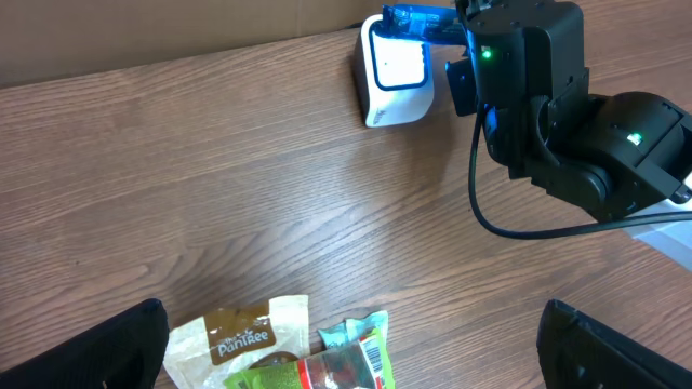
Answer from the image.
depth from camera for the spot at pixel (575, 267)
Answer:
50.8 cm
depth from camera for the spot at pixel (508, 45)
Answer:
23.8 cm
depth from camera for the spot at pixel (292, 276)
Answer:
43.7 cm
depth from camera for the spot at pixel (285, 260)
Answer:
44.0 cm
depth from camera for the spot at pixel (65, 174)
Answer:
41.7 cm
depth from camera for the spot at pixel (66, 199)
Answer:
41.1 cm
